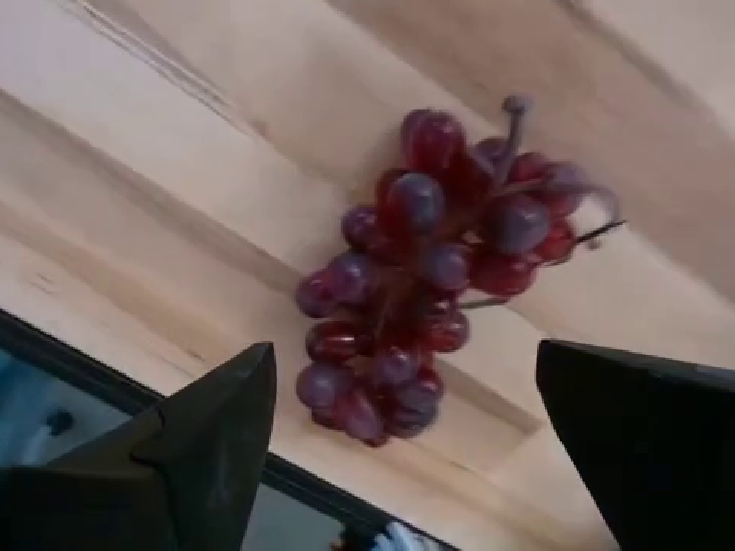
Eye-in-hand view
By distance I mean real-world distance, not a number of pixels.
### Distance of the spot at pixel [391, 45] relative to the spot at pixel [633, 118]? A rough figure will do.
approx. 3 inches

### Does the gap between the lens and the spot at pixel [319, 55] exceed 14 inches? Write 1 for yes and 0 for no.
0

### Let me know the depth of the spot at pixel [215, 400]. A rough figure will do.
approx. 3 inches

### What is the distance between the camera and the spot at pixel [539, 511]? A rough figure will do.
approx. 10 inches

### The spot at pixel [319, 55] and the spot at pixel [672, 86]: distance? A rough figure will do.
approx. 5 inches

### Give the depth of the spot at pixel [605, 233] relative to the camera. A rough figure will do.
approx. 8 inches

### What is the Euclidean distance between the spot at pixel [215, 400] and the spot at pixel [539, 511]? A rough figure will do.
approx. 10 inches

